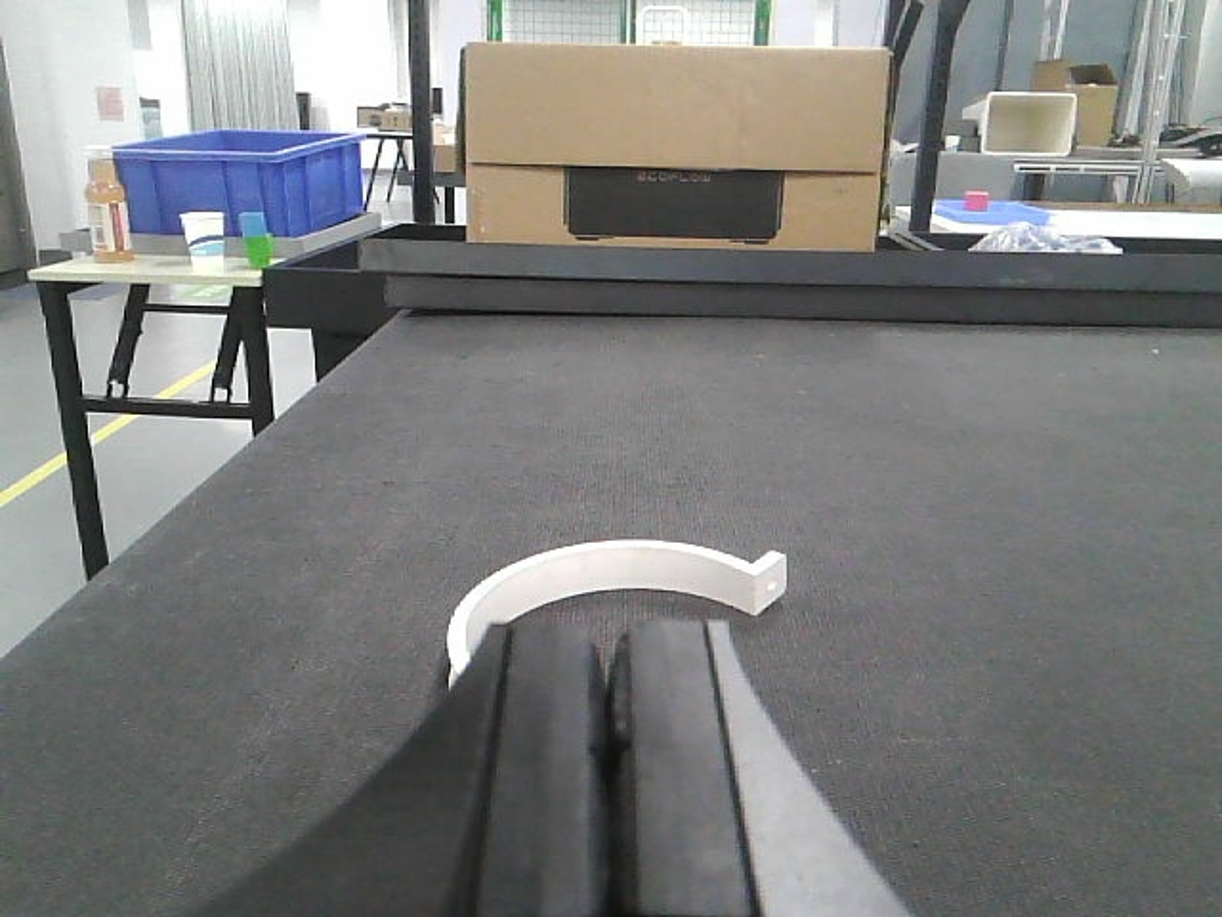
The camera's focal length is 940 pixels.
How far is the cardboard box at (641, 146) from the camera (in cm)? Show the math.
True size ~ 46.7 cm
Opposite edges: (460, 144), (882, 149)
Size in pixels = sqrt((882 - 460)**2 + (149 - 144)**2) = 422 px
Depth = focal length * true size / size in pixels = 940 * 46.7 / 422 = 104.0 cm
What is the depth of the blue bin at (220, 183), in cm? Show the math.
True size ~ 42.5 cm
Opposite edges: (125, 183), (359, 183)
Size in pixels = 359 - 125 = 234 px
Depth = focal length * true size / size in pixels = 940 * 42.5 / 234 = 170.7 cm
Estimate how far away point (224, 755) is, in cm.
35.7
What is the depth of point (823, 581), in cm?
49.4
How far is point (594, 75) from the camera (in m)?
1.015
